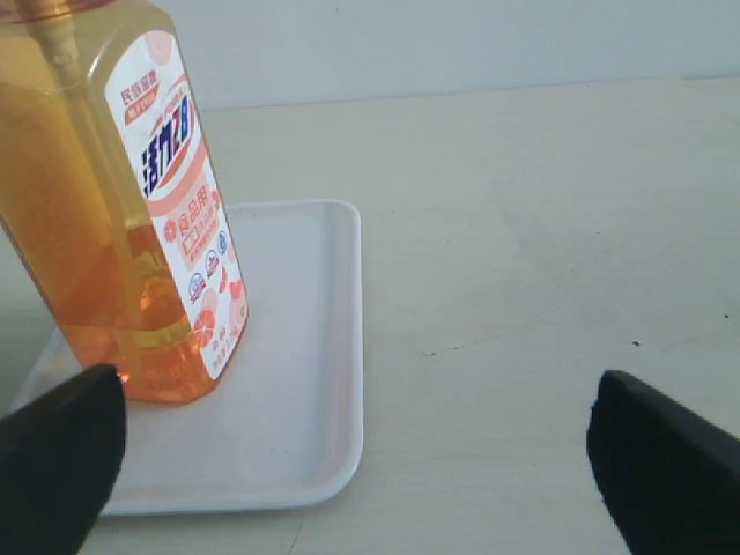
Q: Give a pixel on the orange soap bottle, and its distance along the optical axis in inches. It may not be in the frame, in which case answer "none".
A: 117,221, 10.1 inches
Q: Find the white tray. Give the pixel, then the depth in inches. It may not be in the frame, in which case answer "none".
A: 302,383, 13.4 inches
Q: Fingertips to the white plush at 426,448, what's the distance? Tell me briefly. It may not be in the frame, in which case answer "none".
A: none
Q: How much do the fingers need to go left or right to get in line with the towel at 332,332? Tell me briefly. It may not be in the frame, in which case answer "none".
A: none
